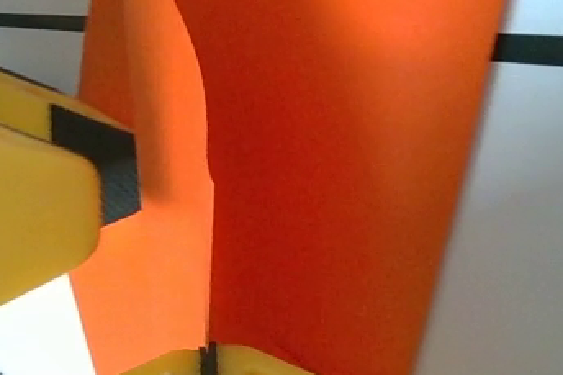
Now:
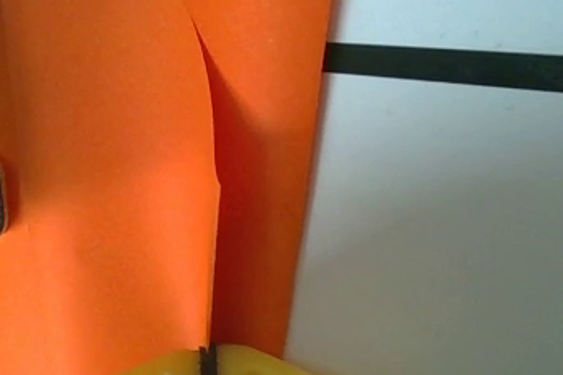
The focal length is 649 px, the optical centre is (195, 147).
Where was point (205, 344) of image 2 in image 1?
on the gripper
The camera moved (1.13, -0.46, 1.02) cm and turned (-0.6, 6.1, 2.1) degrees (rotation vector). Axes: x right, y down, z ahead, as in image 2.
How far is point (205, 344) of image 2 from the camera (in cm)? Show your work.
In image 1: it moves with the camera, so can't triangulate
Depth ≈ 9.3 cm
